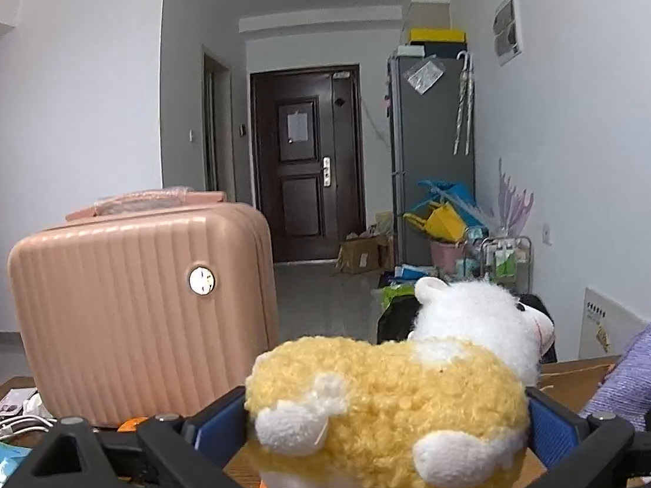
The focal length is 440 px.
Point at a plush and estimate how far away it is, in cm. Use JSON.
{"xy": [421, 424], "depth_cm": 11.5}
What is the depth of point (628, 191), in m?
1.16
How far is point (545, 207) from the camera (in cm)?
180.3
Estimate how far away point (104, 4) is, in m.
1.95
